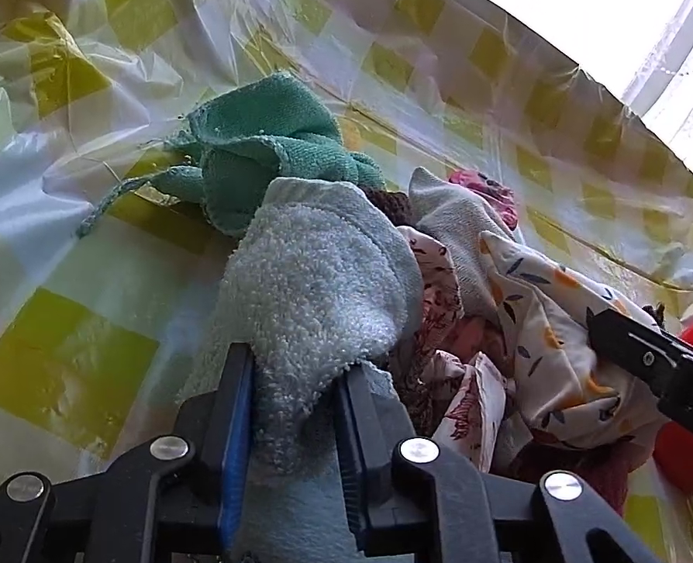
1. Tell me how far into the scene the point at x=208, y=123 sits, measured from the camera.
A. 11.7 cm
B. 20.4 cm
B
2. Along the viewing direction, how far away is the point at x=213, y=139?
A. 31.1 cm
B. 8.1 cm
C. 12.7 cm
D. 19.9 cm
D
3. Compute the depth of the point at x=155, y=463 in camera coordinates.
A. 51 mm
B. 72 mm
B
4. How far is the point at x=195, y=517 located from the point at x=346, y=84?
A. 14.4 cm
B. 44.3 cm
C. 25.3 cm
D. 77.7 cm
B
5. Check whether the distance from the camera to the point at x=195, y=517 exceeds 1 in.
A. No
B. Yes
B
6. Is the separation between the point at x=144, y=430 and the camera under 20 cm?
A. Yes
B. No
A
